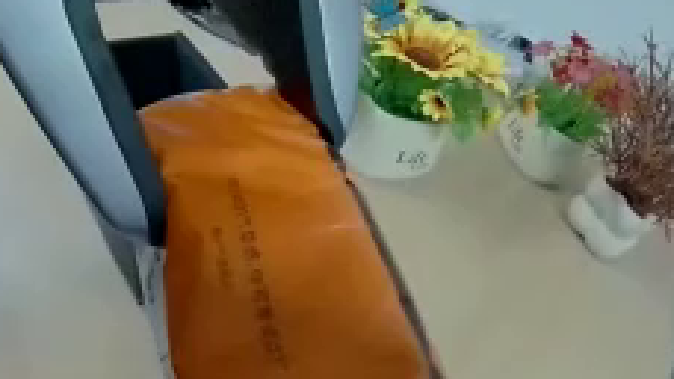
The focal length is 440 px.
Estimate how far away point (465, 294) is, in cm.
41.8
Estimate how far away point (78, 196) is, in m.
0.354
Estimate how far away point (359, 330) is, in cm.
9.7
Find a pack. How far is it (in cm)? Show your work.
Location: (291, 371)
Edges: (169, 361), (423, 343)
Apparent span = √((423 - 169)² + (361 - 343)²) = 255 px
Actual span ≈ 5.7 cm
Distance from the camera = focal length × actual span / apparent span = 440 × 5.7 / 255 = 9.8 cm
